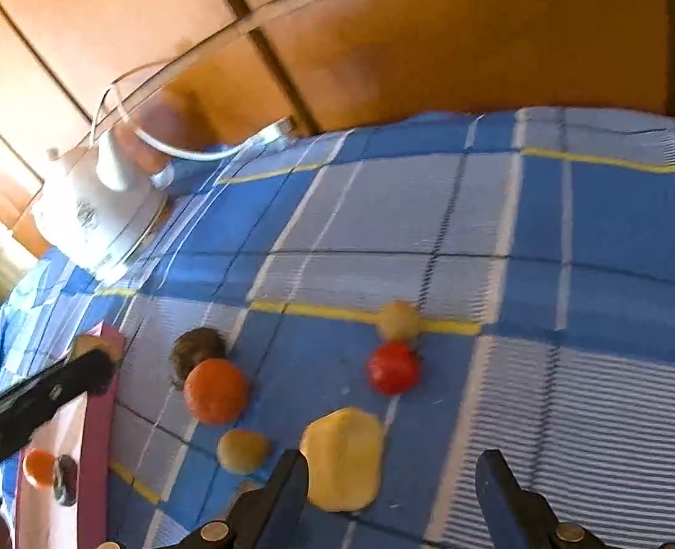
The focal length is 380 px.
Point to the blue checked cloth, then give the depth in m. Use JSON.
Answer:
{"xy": [648, 356], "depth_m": 0.135}

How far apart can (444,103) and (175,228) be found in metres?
0.324

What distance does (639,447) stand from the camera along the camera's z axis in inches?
4.45

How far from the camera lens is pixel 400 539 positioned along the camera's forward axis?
5.39 inches

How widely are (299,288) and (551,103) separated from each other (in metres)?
0.283

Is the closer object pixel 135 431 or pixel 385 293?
pixel 385 293

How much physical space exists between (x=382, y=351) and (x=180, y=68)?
0.443 m

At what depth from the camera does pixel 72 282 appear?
0.528m

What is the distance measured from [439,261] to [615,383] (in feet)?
0.403

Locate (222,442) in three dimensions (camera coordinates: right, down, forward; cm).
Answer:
(-6.6, 8.8, 18.8)

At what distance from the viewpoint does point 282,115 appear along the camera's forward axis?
1.419ft

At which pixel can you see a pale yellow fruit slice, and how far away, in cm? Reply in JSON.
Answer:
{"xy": [343, 458], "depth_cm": 15.4}

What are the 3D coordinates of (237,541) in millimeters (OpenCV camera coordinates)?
(-24, 55, 65)

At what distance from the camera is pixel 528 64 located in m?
0.276

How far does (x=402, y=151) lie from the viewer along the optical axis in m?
0.316

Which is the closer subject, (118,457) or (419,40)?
(118,457)

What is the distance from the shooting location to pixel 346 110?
39.9 cm

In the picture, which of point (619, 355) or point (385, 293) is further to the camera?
point (385, 293)

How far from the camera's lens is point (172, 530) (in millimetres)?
186
